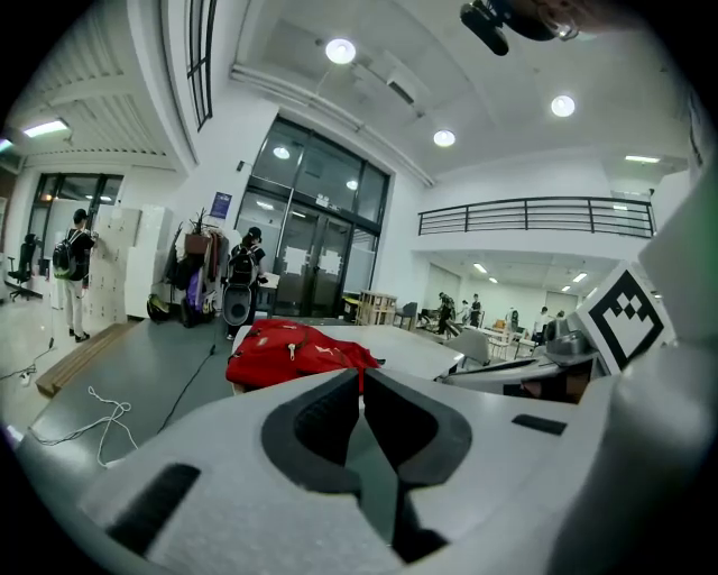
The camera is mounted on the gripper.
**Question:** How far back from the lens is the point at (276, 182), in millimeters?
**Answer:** 2975 mm.

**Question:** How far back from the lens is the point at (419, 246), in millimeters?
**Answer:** 4889 mm.

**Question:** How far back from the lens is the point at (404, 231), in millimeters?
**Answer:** 4790 mm.

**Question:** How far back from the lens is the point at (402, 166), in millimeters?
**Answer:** 4444 mm.

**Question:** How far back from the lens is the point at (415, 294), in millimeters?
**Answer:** 5415 mm.

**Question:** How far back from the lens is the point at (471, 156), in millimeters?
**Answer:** 3432 mm.

